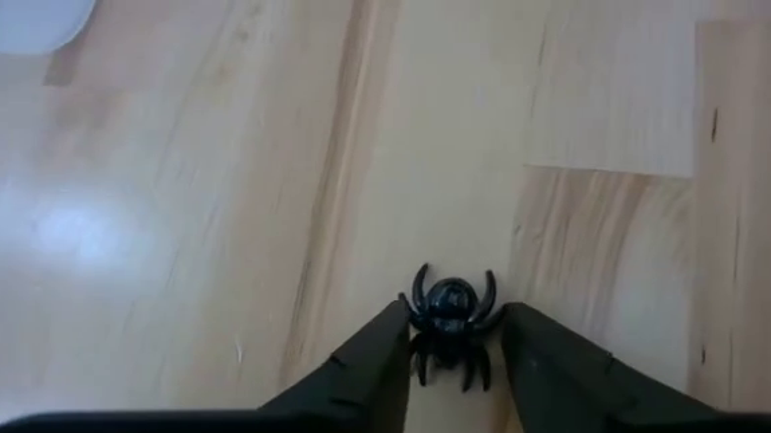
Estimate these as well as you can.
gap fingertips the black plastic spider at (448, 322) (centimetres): 0.3
